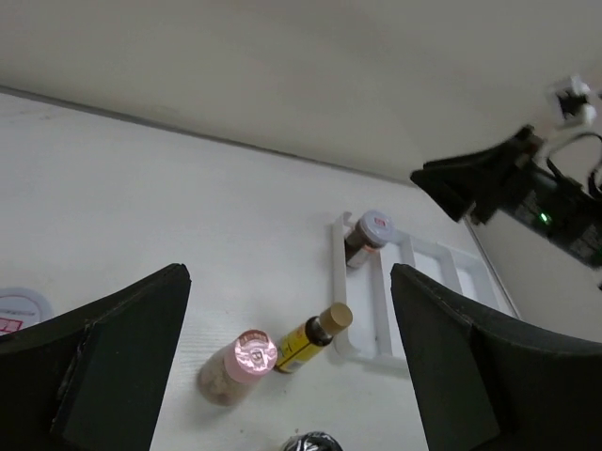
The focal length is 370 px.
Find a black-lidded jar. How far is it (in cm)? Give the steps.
Location: (371, 234)
Opposite edges: (345, 254), (389, 218)
Apparent span = √((389 - 345)² + (254 - 218)²) = 57 px
Real span ≈ 9.4 cm
Depth = focal length × real span / apparent span = 370 × 9.4 / 57 = 61.0 cm
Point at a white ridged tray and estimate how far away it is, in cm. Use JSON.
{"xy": [372, 338], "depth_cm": 57.9}
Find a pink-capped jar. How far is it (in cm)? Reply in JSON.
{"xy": [230, 373], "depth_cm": 37.0}
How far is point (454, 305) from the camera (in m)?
0.096
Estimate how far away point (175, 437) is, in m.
0.385
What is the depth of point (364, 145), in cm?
80.3
